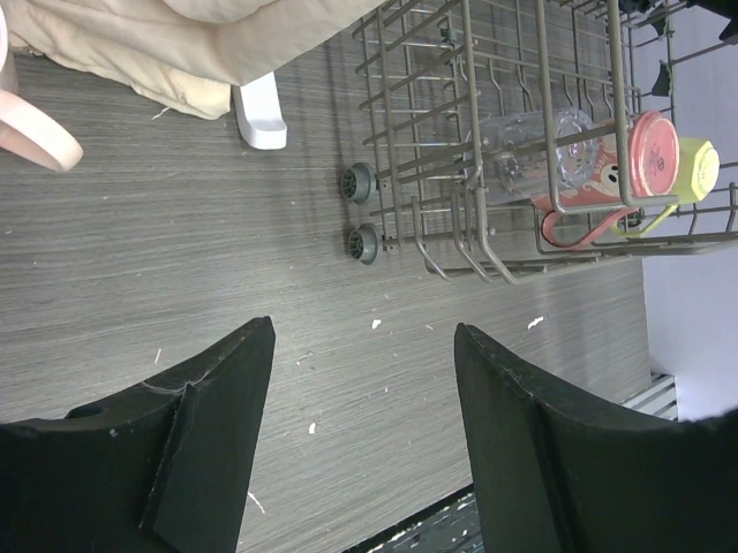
The along-axis distance from the fingertips to the pink mug at <652, 138> works out to 26.5 cm.
Relative to the gripper, the pink mug at <652, 138> is on the right.
Straight-line range from the fingertips to the cream mug at <31, 135>: 18.7 cm.
